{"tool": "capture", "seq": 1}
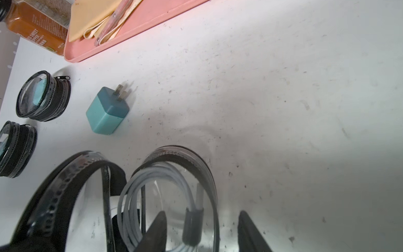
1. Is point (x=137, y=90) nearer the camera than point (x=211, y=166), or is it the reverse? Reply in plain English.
Between point (x=211, y=166) and point (x=137, y=90), the nearer to the camera turns out to be point (x=211, y=166).
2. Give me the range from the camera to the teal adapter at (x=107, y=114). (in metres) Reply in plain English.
The z-distance from the camera to the teal adapter at (x=107, y=114) is 0.213 metres.
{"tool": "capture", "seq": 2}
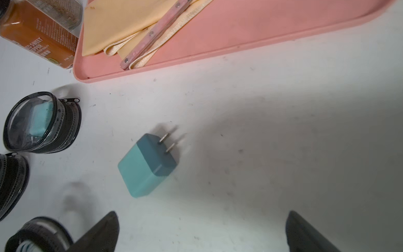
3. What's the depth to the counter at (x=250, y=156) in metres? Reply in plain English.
The camera is separated from the counter at (x=250, y=156) by 0.159 metres.
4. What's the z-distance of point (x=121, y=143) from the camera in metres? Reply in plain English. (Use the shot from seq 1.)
Point (x=121, y=143) is at a depth of 0.228 metres.
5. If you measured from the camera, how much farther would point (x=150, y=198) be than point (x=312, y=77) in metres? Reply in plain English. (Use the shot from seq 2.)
Compared with point (x=312, y=77), point (x=150, y=198) is farther from the lens by 0.031 metres.
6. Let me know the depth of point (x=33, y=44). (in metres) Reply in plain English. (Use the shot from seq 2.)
Looking through the camera, point (x=33, y=44) is about 0.234 metres away.
